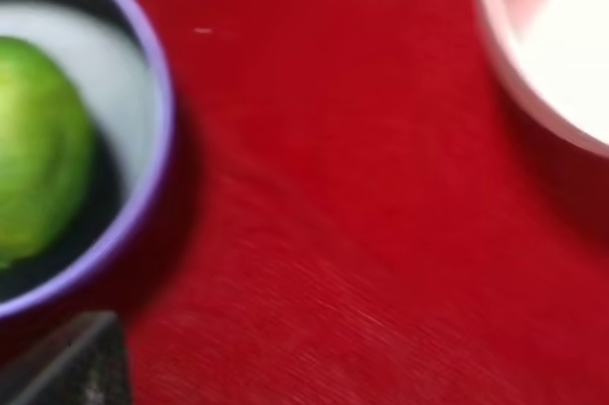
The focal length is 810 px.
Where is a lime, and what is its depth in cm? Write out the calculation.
Position in the image: (40, 134)
Opposite edges: (40, 51), (40, 251)
Span in pixels = 251 − 51 = 200 px
True span ≈ 6.8 cm
Depth = focal length × true span / span in pixels = 810 × 6.8 / 200 = 27.5 cm
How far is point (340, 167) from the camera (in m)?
0.337
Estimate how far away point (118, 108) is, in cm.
32.1
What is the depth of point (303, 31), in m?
0.346
